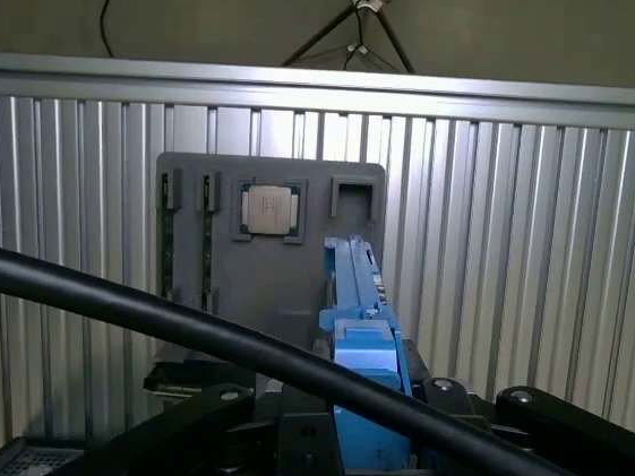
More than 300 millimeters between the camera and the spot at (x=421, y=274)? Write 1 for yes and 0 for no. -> 1
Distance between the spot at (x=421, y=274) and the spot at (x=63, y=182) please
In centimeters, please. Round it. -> 35 centimeters.
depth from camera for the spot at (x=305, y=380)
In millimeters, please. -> 77 millimeters.
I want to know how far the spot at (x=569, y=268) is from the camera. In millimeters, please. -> 422 millimeters.
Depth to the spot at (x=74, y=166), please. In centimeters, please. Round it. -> 42 centimeters.
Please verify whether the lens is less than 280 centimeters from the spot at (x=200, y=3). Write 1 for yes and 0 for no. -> 1
